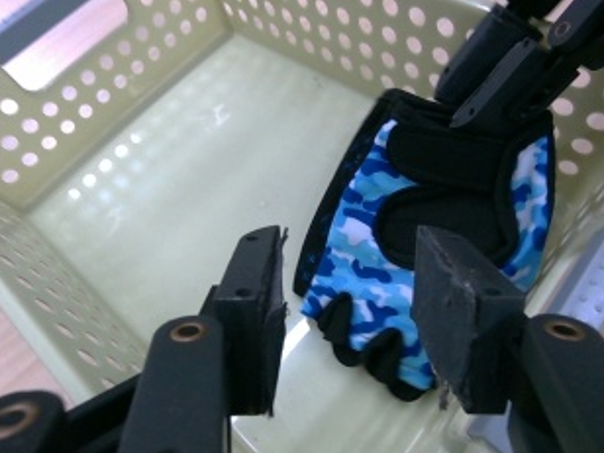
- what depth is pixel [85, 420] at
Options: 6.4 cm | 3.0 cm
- 6.4 cm
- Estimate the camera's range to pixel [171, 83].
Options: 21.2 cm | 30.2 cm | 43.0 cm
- 30.2 cm
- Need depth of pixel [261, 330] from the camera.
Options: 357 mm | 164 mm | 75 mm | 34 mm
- 75 mm
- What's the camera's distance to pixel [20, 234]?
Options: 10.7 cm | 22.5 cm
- 22.5 cm
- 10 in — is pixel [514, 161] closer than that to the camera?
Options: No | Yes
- Yes
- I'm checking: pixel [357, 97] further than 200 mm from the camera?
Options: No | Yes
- Yes
